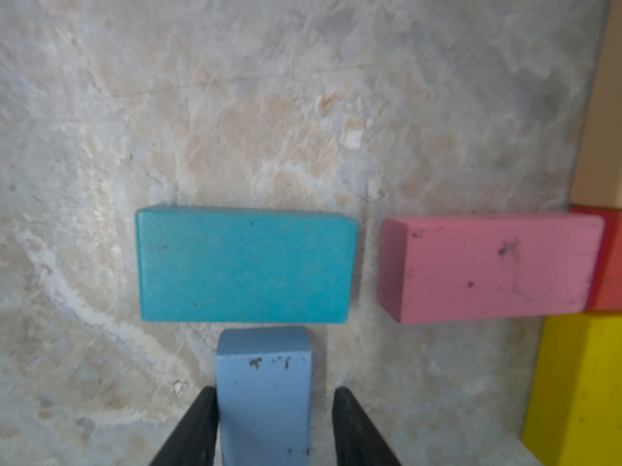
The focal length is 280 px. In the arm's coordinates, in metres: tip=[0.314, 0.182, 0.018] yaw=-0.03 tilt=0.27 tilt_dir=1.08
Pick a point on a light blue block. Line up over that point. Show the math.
Light blue block: pixel (263, 405)
Spot straight below the gripper: (280, 402)
Error right in the image ≈ -0.006 m
Error up in the image ≈ 0.006 m
Image right, in the arm's axes = (cos(yaw), sin(yaw)) = (cos(-0.03), sin(-0.03)) = (1.000, -0.030)
Image up, in the arm's axes = (-sin(yaw), cos(yaw)) = (0.030, 1.000)
Move = error right · image right + error up · image up = -0.006 · (1.000, -0.030) + 0.006 · (0.030, 1.000) = (-0.006, 0.006) m
New position = tip + move = (0.314, 0.182) + (-0.006, 0.006) = (0.308, 0.188) m
Length of the move = √((-0.006)² + 0.006²) = 0.008 m
Already lined up (within 0.02 m)? 0.008 < 0.02, so yes
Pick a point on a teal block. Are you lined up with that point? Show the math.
Teal block: pixel (245, 264)
Spot straight below the gripper: (280, 402)
Error right in the image ≈ -0.011 m
Error up in the image ≈ 0.048 m
Image right, in the arm's axes = (cos(yaw), sin(yaw)) = (cos(-0.03), sin(-0.03)) = (1.000, -0.030)
Image up, in the arm's axes = (-sin(yaw), cos(yaw)) = (0.030, 1.000)
Move = error right · image right + error up · image up = -0.011 · (1.000, -0.030) + 0.048 · (0.030, 1.000) = (-0.010, 0.048) m
New position = tip + move = (0.314, 0.182) + (-0.010, 0.048) = (0.304, 0.230) m
Length of the move = √((-0.010)² + 0.048²) = 0.049 m
Lined up (within 0.02 m)? 0.049 ≥ 0.02, so no
